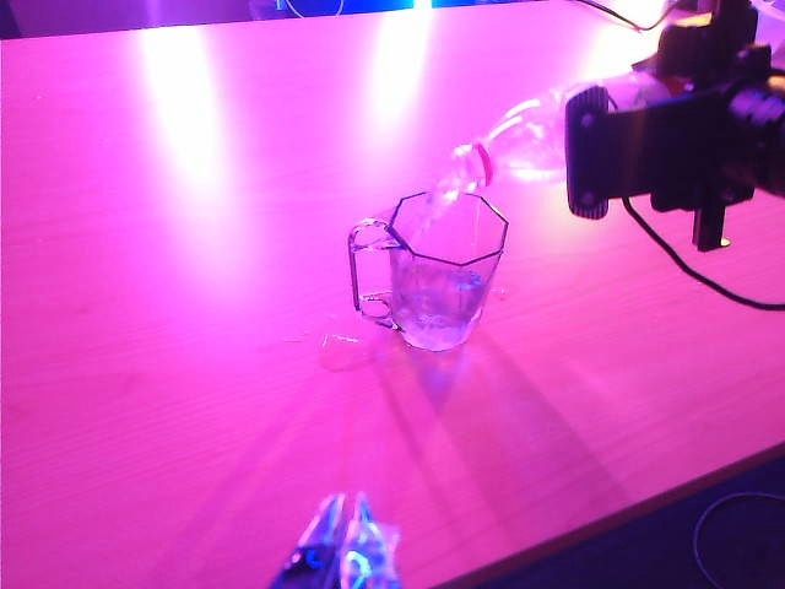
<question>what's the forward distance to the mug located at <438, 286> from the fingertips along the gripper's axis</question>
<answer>26.2 centimetres</answer>
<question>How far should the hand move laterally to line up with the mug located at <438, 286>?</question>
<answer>right by 3.0 centimetres</answer>
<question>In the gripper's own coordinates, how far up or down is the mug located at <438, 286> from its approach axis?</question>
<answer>down by 9.4 centimetres</answer>
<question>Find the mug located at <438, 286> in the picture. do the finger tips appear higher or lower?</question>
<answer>lower</answer>
